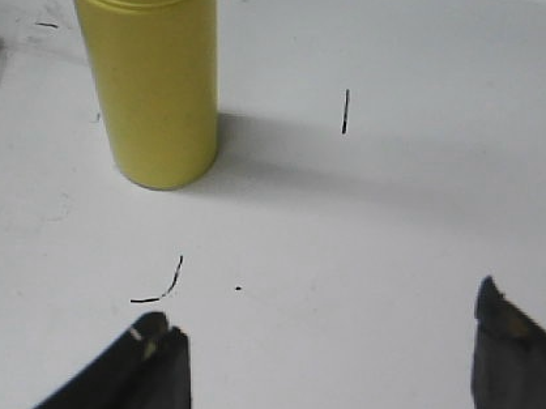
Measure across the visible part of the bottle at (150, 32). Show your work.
Real span ≈ 5.7 cm
Edges: (84, 38), (214, 27)
Span in pixels = √((214 - 84)² + (38 - 27)²) = 130 px
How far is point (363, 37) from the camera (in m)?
0.473
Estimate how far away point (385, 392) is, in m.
0.335
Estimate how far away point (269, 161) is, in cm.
40.4
